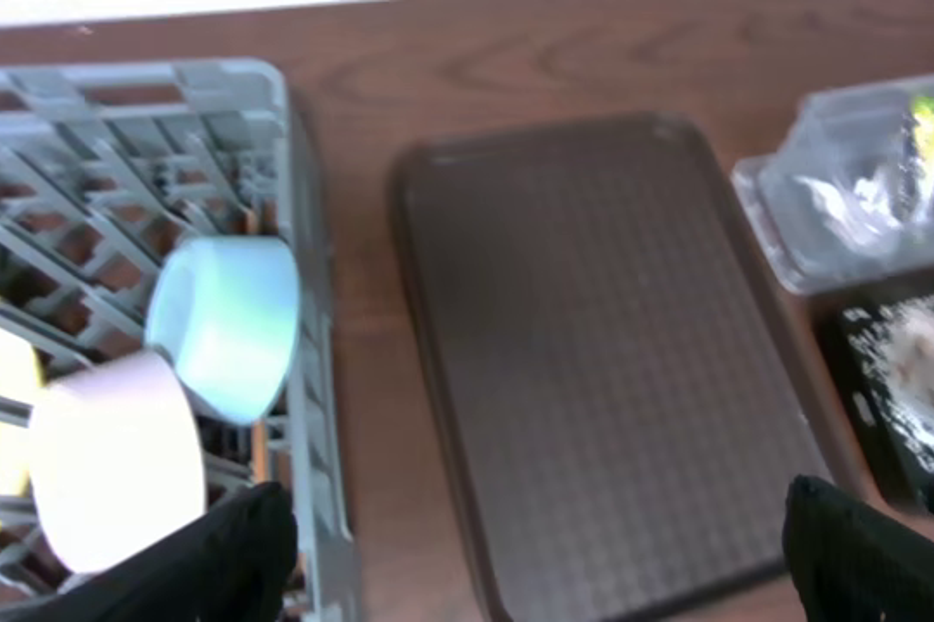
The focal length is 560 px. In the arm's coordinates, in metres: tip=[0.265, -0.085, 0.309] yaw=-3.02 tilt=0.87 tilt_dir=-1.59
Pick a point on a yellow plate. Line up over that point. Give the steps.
Yellow plate: pixel (6, 363)
Where the gripper would land: (451, 538)
Error right in the picture: about -0.295 m
Error up in the picture: about 0.101 m
Picture right, in the arm's axes = (cos(yaw), sin(yaw)) = (cos(-3.02), sin(-3.02)) = (-0.993, -0.121)
Picture up, in the arm's axes = (-sin(yaw), cos(yaw)) = (0.121, -0.993)
Move = error right * picture right + error up * picture up = -0.295 * (-0.993, -0.121) + 0.101 * (0.121, -0.993) = (0.305, -0.065) m
Goal = tip + move = (0.265, -0.085) + (0.305, -0.065) = (0.570, -0.150) m
Distance to move = sqrt(0.305^2 + (-0.065)^2) = 0.312 m
Already lined up (within 0.02 m)? 0.312 >= 0.02, so no
